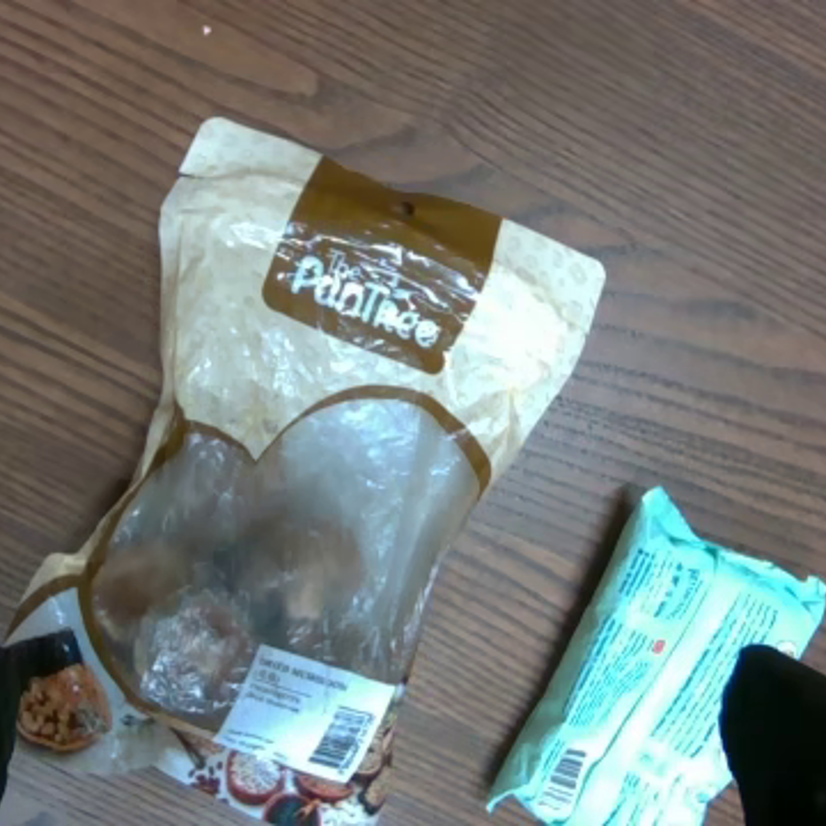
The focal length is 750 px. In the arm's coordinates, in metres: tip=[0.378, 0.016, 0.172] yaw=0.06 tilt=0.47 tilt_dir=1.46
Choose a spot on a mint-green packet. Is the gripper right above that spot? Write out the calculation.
Mint-green packet: pixel (618, 760)
Going straight down, the gripper lands at: (320, 522)
Gap right in the picture: about 0.106 m
Gap up in the picture: about -0.086 m
Picture right, in the arm's axes = (cos(yaw), sin(yaw)) = (cos(0.06), sin(0.06)) = (0.998, 0.060)
Picture up, in the arm's axes = (-sin(yaw), cos(yaw)) = (-0.060, 0.998)
Move = gap right * picture right + gap up * picture up = 0.106 * (0.998, 0.060) + (-0.086) * (-0.060, 0.998) = (0.111, -0.079) m
Target = tip + move = (0.378, 0.016) + (0.111, -0.079) = (0.489, -0.063) m
Length of the move = sqrt(0.111^2 + (-0.079)^2) = 0.136 m
Lined up (within 0.02 m)? 0.136 >= 0.02, so no
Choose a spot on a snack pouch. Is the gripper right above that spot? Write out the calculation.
Snack pouch: pixel (377, 317)
Going straight down, the gripper lands at: (320, 522)
Gap right in the picture: about 0.019 m
Gap up in the picture: about 0.068 m
Picture right, in the arm's axes = (cos(yaw), sin(yaw)) = (cos(0.06), sin(0.06)) = (0.998, 0.060)
Picture up, in the arm's axes = (-sin(yaw), cos(yaw)) = (-0.060, 0.998)
Move = gap right * picture right + gap up * picture up = 0.019 * (0.998, 0.060) + 0.068 * (-0.060, 0.998) = (0.015, 0.069) m
Target = tip + move = (0.378, 0.016) + (0.015, 0.069) = (0.393, 0.085) m
Length of the move = sqrt(0.015^2 + 0.069^2) = 0.071 m
Lined up (within 0.02 m)? 0.071 >= 0.02, so no
